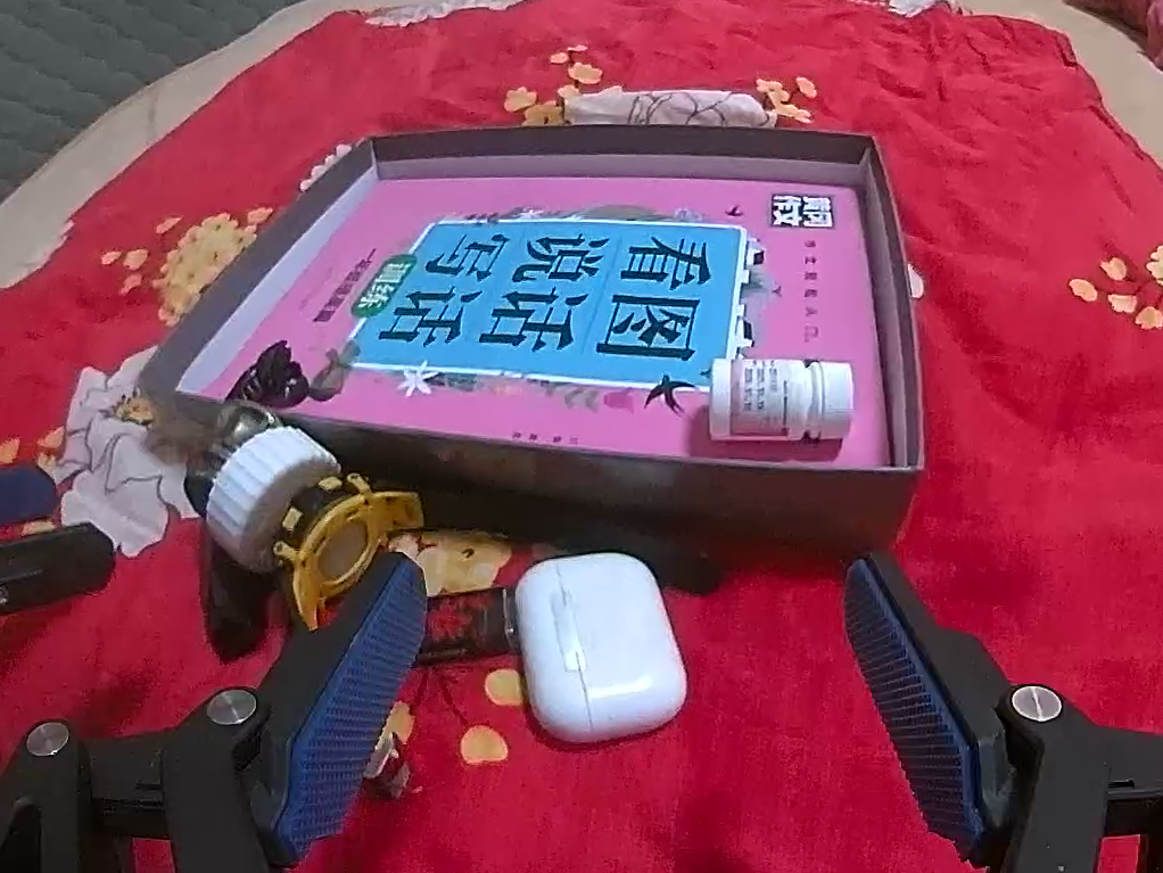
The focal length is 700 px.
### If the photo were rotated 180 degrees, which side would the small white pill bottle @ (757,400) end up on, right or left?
left

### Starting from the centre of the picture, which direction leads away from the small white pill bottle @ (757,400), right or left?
left

